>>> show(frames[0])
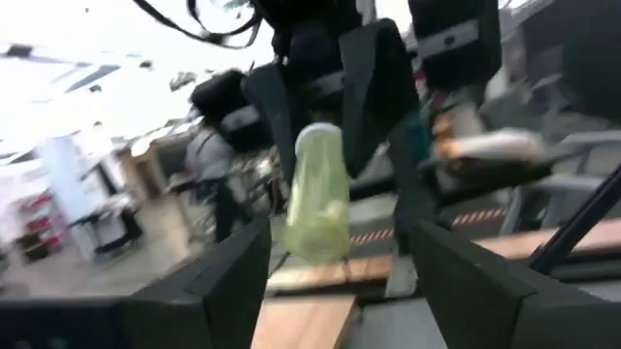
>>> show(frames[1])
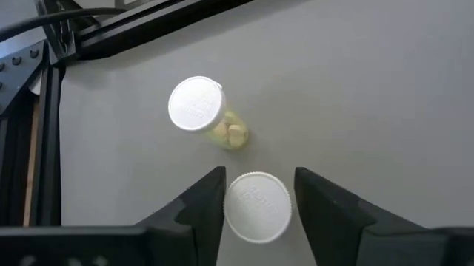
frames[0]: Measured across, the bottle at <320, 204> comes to 0.9 inches.
